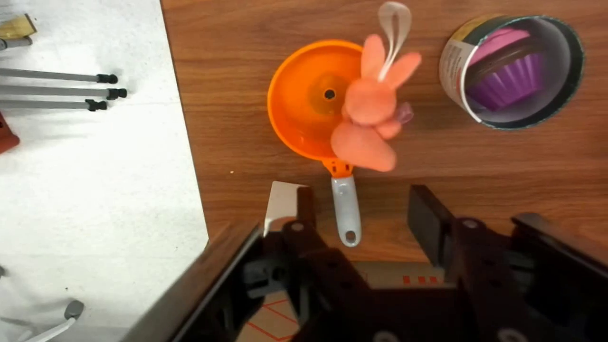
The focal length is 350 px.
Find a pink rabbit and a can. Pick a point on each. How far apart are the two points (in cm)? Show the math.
Pink rabbit: pixel (370, 107), depth ≈ 22.5 cm
Can: pixel (457, 60), depth ≈ 21.6 cm
Difference in the image plane ≈ 5.9 cm
Depth difference = 22.5 − 21.6 = 0.9 cm
Total distance = √(difference in the image plane² + depth difference²) = √(5.9² + 0.9²) = 6.0 cm
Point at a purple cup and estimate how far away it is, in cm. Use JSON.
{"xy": [510, 83], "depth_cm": 20.6}
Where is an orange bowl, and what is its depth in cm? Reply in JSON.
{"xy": [297, 102], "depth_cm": 27.0}
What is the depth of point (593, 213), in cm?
29.0
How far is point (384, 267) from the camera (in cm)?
35.0
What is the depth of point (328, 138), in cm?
27.5
